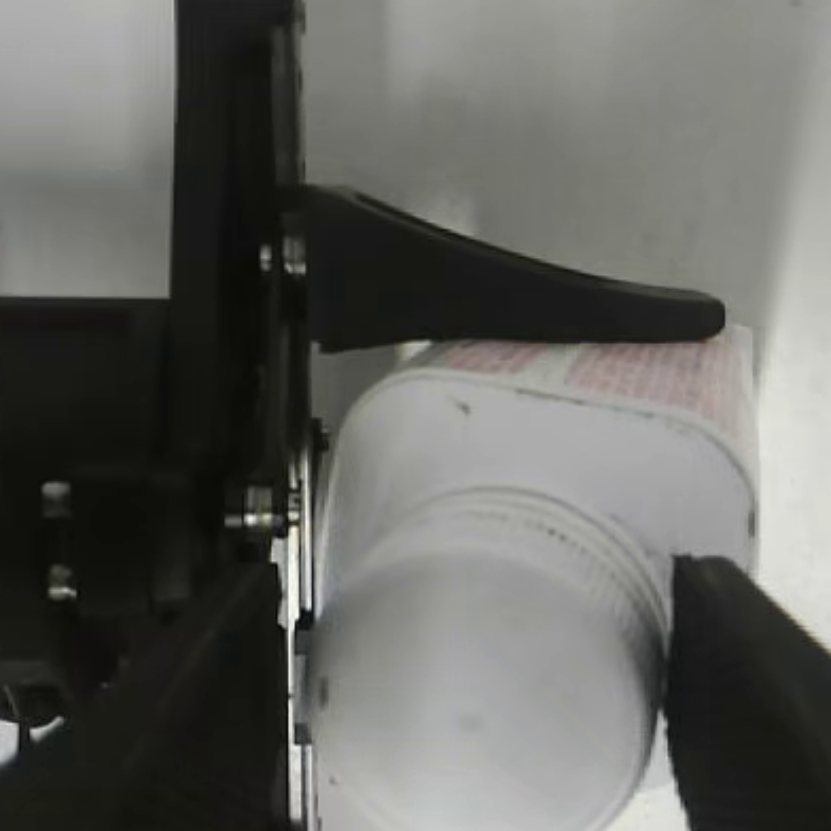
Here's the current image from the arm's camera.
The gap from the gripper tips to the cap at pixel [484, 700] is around 1.0 centimeters.
